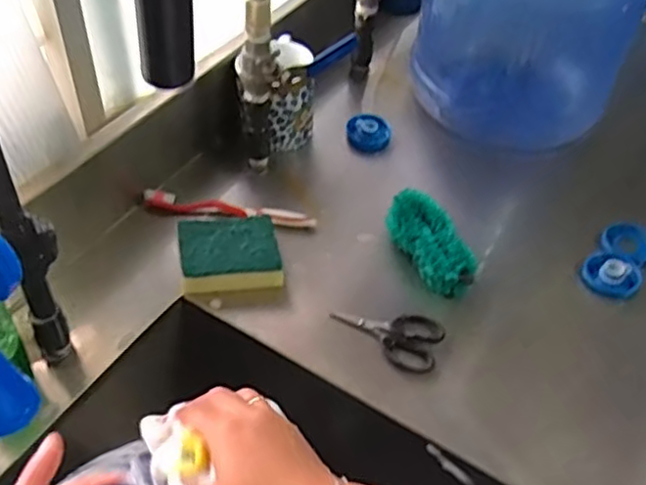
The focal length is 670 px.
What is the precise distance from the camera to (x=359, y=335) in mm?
632

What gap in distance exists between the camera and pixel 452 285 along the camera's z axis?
0.655 m

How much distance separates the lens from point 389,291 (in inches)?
27.44

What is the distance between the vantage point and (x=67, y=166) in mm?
635

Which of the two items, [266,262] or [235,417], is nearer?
[235,417]

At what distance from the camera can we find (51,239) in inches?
20.01

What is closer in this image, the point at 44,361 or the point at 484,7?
the point at 44,361

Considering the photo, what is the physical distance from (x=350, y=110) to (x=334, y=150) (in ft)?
0.207

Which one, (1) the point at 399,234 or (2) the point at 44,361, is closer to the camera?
(2) the point at 44,361

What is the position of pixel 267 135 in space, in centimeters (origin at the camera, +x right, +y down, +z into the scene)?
(-6.4, -12.5, 77.6)

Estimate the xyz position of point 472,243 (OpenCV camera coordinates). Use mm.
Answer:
(195, 2, 872)

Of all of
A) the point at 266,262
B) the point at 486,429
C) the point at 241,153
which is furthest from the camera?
the point at 241,153

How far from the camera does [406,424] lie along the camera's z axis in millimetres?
574

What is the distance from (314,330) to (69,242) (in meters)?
0.268

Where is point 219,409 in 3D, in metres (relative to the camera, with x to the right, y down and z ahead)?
(-0.069, 0.111, 0.445)

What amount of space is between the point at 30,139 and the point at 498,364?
0.495 metres

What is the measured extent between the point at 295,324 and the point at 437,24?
1.281ft

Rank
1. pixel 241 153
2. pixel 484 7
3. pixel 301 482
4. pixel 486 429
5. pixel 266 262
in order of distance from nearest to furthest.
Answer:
pixel 301 482 < pixel 486 429 < pixel 266 262 < pixel 484 7 < pixel 241 153

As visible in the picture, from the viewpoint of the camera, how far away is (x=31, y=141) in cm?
59.8

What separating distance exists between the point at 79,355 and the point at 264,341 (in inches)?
6.84

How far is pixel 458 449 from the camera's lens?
55.9cm

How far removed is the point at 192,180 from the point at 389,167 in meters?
0.269

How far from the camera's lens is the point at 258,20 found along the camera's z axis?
0.652 m
